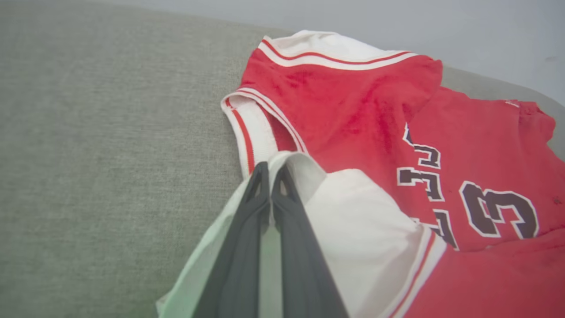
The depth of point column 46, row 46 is 17.0 centimeters.
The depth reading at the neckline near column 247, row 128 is 15.1 centimeters.
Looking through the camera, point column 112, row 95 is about 15.6 centimeters away.
